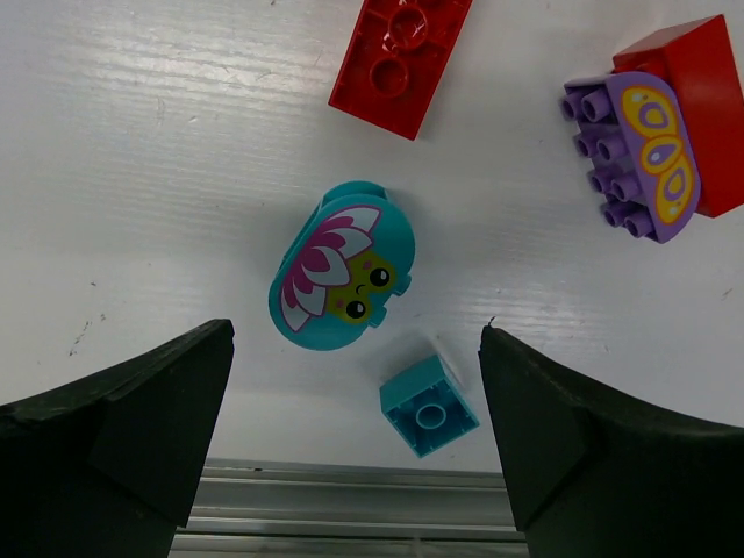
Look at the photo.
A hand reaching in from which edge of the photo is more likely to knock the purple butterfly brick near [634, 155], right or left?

right

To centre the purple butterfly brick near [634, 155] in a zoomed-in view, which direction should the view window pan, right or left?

right

